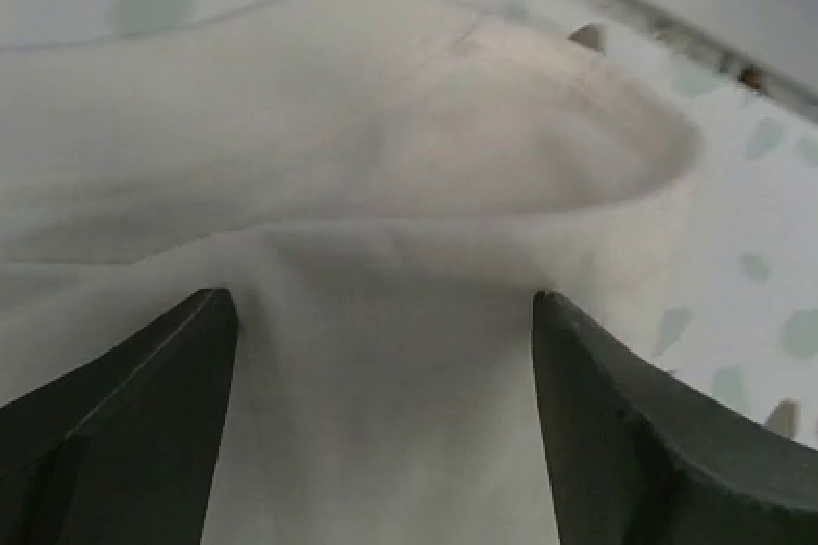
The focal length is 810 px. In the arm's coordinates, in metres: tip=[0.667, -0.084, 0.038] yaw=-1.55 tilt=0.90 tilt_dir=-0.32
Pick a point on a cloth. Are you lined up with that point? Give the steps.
Cloth: pixel (367, 154)
Going straight down, the gripper lands at: (368, 299)
Error right in the image: about 0.005 m
Error up in the image: about 0.028 m
Image right, in the arm's axes = (cos(yaw), sin(yaw)) = (cos(-1.55), sin(-1.55)) = (0.021, -1.000)
Image up, in the arm's axes = (-sin(yaw), cos(yaw)) = (1.000, 0.021)
Move = error right * image right + error up * image up = 0.005 * (0.021, -1.000) + 0.028 * (1.000, 0.021) = (0.028, -0.004) m
Target = tip + move = (0.667, -0.084) + (0.028, -0.004) = (0.695, -0.088) m
Distance to move = sqrt(0.028^2 + (-0.004)^2) = 0.028 m
Lined up (within 0.02 m)? 0.028 >= 0.02, so no
